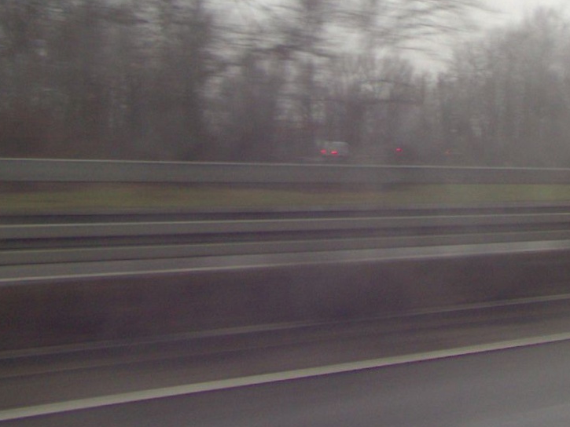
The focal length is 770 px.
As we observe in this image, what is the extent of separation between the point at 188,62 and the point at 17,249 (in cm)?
2741

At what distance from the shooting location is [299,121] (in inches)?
1676

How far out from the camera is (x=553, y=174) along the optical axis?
940 centimetres

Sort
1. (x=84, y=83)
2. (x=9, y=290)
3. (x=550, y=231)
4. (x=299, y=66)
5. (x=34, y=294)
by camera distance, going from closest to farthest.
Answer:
(x=9, y=290)
(x=34, y=294)
(x=550, y=231)
(x=299, y=66)
(x=84, y=83)

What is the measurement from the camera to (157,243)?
692cm

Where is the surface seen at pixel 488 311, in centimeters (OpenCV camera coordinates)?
(195, 90, 737)

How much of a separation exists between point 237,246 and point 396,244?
1.90 metres

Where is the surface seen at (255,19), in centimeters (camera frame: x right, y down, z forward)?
(-105, -686, 2816)

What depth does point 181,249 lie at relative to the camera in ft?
23.1

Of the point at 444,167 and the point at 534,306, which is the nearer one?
the point at 534,306

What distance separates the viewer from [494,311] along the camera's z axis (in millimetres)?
7397

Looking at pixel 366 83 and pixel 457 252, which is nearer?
pixel 457 252

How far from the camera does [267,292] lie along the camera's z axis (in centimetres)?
711

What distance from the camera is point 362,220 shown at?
7784mm

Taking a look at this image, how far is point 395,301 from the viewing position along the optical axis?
6948 millimetres

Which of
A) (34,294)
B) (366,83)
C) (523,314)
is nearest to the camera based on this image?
(34,294)

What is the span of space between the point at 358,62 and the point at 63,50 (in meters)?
18.3

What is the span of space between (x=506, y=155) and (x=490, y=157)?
0.21m

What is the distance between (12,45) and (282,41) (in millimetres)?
11883

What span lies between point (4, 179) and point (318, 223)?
9.34 feet

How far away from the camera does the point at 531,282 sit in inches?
308

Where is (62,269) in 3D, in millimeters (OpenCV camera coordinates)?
(-1833, 437, 6644)

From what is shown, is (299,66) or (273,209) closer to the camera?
(273,209)
